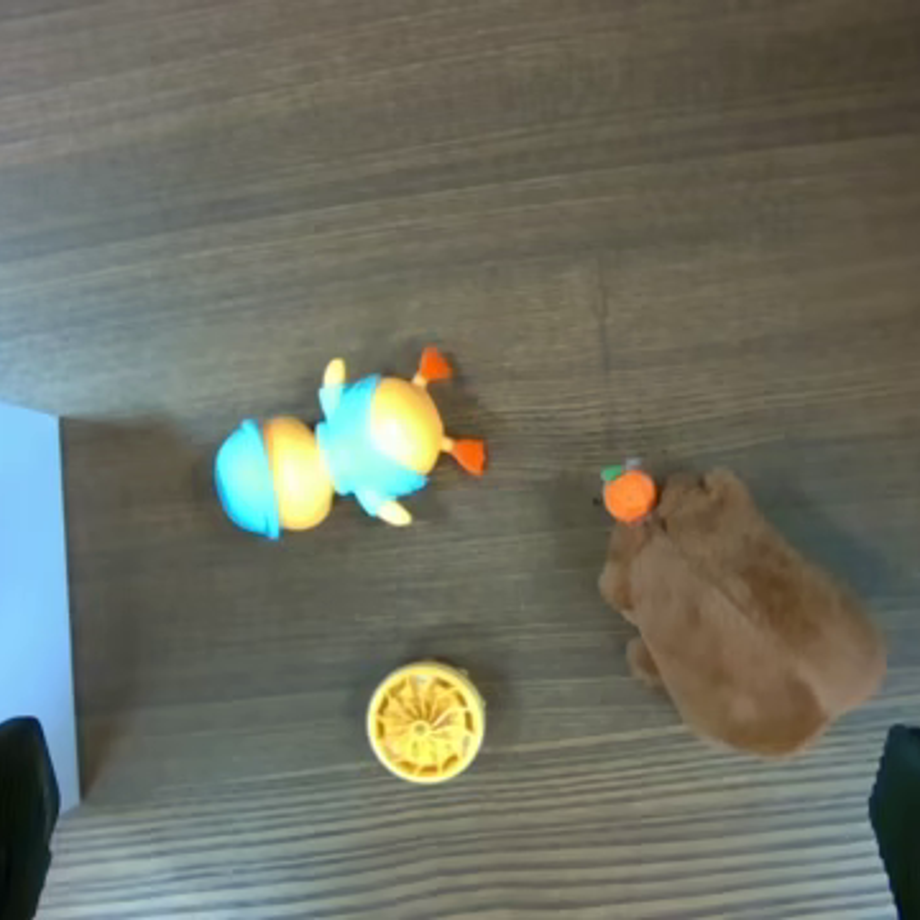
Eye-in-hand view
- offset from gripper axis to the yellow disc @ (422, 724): Left: 2.2 centimetres / down: 18.3 centimetres.
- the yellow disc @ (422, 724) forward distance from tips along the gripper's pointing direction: 20.6 centimetres.
